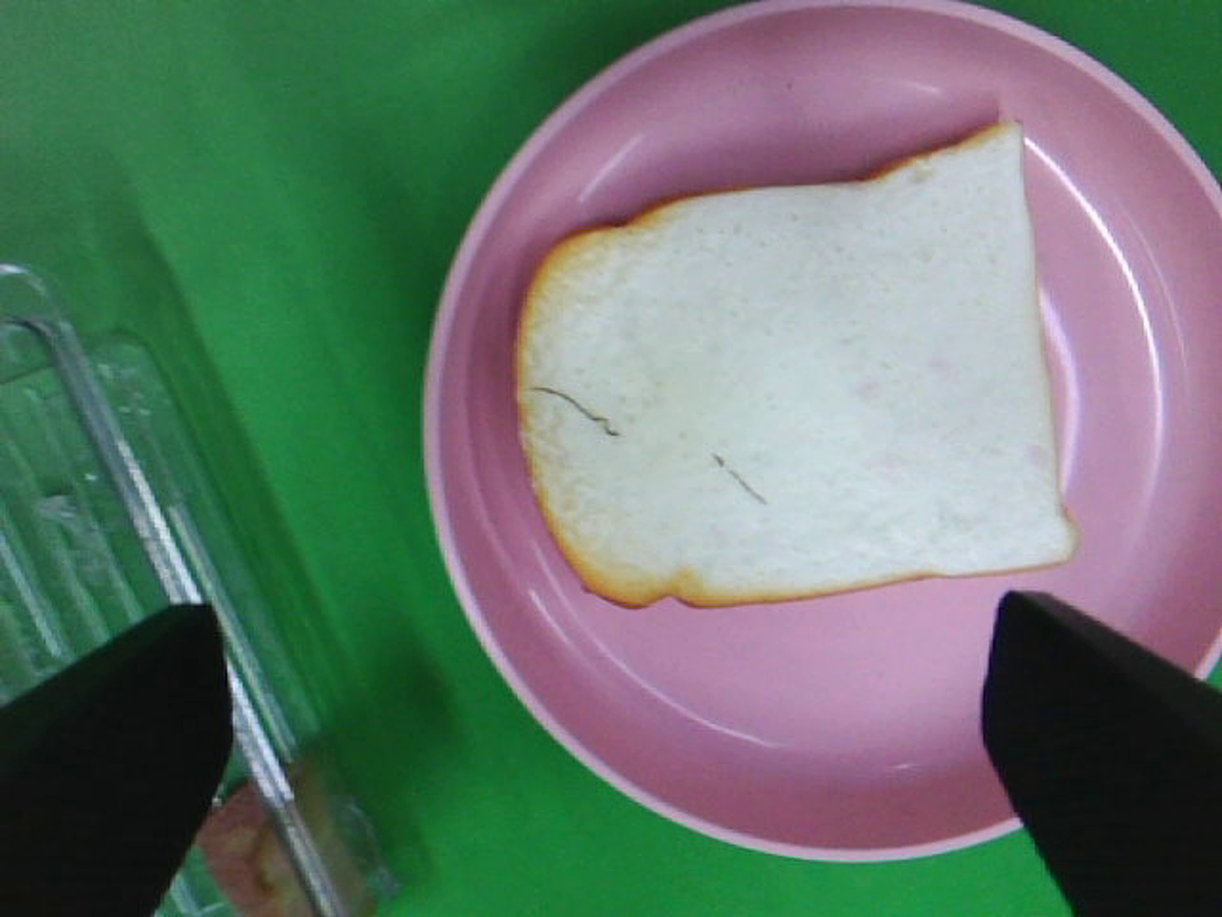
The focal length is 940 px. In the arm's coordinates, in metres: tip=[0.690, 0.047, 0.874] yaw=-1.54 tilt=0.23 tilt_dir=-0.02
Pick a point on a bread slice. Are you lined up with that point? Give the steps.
Bread slice: at (787, 396)
Where the gripper would land: (592, 483)
Offset right in the image ≈ 0.048 m
Offset up in the image ≈ 0.023 m
Image right, in the arm's axes = (cos(yaw), sin(yaw)) = (cos(-1.54), sin(-1.54)) = (0.031, -1.000)
Image up, in the arm's axes = (-sin(yaw), cos(yaw)) = (1.000, 0.031)
Move = offset right × image right + offset up × image up = 0.048 × (0.031, -1.000) + 0.023 × (1.000, 0.031) = (0.024, -0.047) m
Goal = tip + move = (0.690, 0.047) + (0.024, -0.047) = (0.714, 0.000) m
Length of the move = √(0.024² + (-0.047)²) = 0.053 m
Lined up (within 0.02 m)? 0.053 ≥ 0.02, so no
